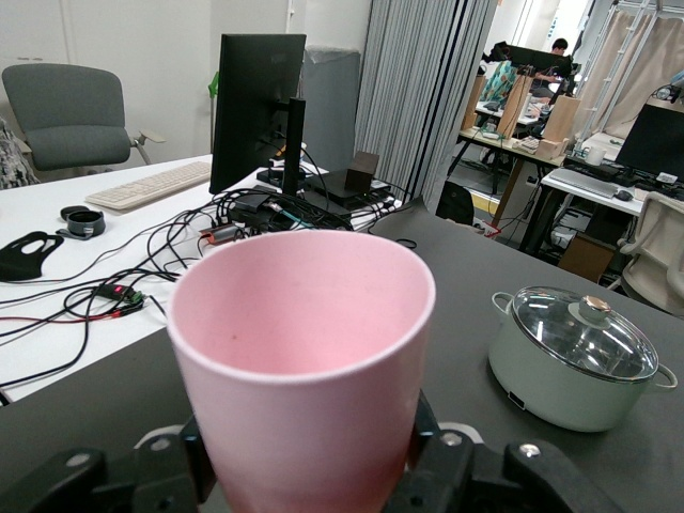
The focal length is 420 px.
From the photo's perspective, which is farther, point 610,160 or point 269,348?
point 610,160

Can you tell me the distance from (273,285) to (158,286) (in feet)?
2.492

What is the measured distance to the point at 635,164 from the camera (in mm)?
2175

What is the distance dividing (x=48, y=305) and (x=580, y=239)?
2.758 metres

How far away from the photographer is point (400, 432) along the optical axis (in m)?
0.103

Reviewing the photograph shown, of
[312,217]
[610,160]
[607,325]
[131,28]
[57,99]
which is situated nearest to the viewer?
[607,325]

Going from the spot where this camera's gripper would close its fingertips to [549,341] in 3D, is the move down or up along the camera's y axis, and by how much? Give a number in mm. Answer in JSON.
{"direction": "down", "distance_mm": 66}

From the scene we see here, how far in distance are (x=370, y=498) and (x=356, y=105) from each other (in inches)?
108.85

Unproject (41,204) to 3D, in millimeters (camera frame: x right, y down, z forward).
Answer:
(-746, -138, 1005)

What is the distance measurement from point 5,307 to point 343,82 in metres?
2.165

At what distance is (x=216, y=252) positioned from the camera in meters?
0.122

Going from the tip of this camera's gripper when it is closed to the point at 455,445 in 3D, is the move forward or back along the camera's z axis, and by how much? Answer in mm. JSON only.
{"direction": "back", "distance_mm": 54}

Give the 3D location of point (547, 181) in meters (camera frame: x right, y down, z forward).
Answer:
(1.019, -0.402, 2.077)

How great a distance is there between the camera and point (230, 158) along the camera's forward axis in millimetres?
909

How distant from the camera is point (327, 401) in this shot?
0.273 feet

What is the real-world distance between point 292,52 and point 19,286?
0.807 m

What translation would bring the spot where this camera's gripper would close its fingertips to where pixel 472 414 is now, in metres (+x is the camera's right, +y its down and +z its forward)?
(0.219, 0.189, 0.511)

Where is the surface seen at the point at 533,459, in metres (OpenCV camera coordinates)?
(0.047, 0.050, 0.103)

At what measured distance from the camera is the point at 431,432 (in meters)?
0.122

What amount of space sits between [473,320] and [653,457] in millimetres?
374

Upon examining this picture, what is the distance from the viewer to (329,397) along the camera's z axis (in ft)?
0.271

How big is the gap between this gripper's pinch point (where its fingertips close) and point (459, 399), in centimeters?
59.6

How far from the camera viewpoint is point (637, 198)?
200.0 cm

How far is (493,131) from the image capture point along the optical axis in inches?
106.81

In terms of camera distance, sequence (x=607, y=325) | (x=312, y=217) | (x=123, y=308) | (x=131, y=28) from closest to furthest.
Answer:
(x=607, y=325), (x=123, y=308), (x=312, y=217), (x=131, y=28)

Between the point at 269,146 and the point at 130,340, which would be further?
the point at 269,146
